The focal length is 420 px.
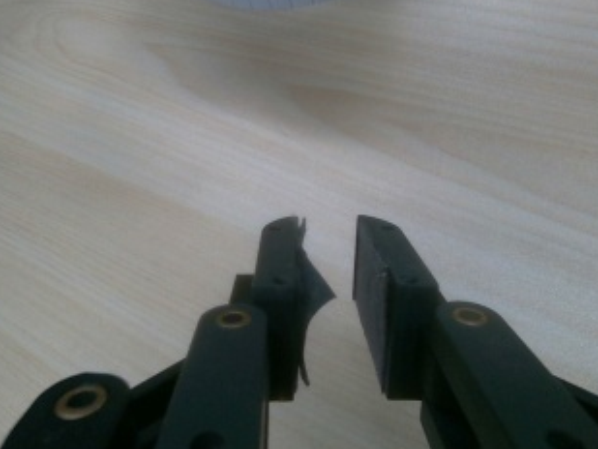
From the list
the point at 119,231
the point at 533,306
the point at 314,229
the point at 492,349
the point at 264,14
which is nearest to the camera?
the point at 492,349

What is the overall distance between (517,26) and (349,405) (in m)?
0.157

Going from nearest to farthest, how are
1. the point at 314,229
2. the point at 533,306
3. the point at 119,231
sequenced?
the point at 533,306 < the point at 314,229 < the point at 119,231

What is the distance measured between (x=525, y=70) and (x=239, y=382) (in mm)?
161

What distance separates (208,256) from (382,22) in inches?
4.91

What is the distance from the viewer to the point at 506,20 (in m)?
0.169

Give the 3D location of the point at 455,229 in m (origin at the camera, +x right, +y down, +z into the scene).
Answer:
(0.054, 0.002, 0.147)

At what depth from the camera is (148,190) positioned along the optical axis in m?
0.183

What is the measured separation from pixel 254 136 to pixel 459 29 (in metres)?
0.095

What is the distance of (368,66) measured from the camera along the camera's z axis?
177 millimetres

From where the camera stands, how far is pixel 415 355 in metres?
0.077

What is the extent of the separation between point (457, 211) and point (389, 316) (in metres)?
0.086

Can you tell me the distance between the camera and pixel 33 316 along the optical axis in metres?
0.176

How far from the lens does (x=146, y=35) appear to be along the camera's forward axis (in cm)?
21.4

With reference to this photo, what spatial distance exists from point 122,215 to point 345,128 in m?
0.103

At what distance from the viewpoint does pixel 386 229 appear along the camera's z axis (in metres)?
0.099

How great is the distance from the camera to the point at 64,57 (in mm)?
223

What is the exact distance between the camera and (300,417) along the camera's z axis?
14.0 centimetres

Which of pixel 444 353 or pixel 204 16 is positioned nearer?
pixel 444 353

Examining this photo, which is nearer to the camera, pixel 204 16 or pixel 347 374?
pixel 347 374

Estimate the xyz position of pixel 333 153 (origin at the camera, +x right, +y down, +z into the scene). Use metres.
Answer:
(0.014, -0.028, 0.168)

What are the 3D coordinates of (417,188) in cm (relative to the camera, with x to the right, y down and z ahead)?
(4.3, -1.3, 15.5)

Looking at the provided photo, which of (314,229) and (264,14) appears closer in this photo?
(314,229)
